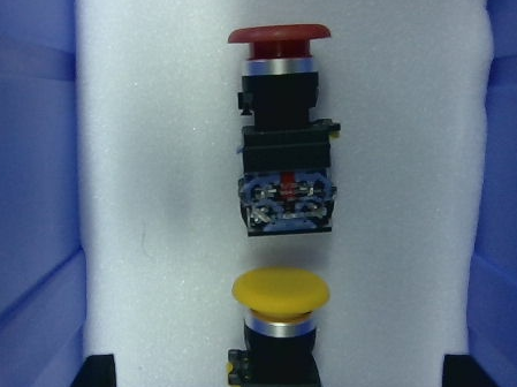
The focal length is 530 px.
Input: the move, not forward, that aims the claw at the red-capped button?
a) left: 0.3 centimetres; down: 10.0 centimetres b) left: 0.3 centimetres; up: 10.0 centimetres
Output: b) left: 0.3 centimetres; up: 10.0 centimetres
Input: Determine the axial distance between the fingertips and the red-capped button.
a) 4.1 centimetres b) 2.2 centimetres
Output: a) 4.1 centimetres
Input: Approach-axis distance from fingertips to the yellow cap, please.
a) 4.8 centimetres b) 8.1 centimetres
Output: a) 4.8 centimetres
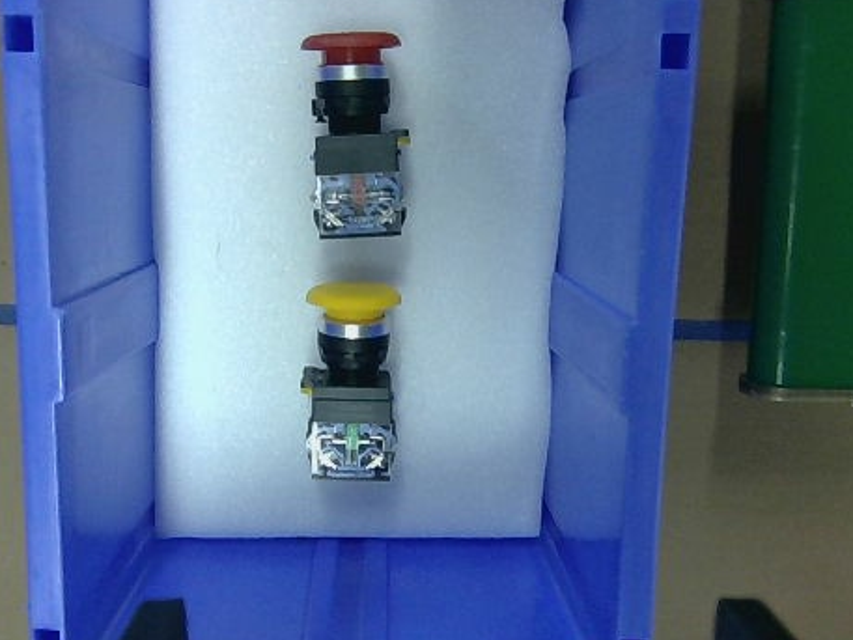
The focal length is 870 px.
Input: the move, not forward, that aims the claw at the yellow cap?
a) right: 2.9 centimetres; up: 3.8 centimetres b) left: 2.9 centimetres; up: 3.8 centimetres c) left: 2.9 centimetres; down: 3.8 centimetres d) right: 2.9 centimetres; down: 3.8 centimetres
Output: b) left: 2.9 centimetres; up: 3.8 centimetres
Input: Determine the axial distance between the fingertips and the red-capped button.
a) 17.7 centimetres b) 31.4 centimetres
Output: a) 17.7 centimetres
Input: Approach-axis distance from fingertips to the blue bin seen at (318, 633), please.
a) 15.1 centimetres b) 25.4 centimetres
Output: a) 15.1 centimetres
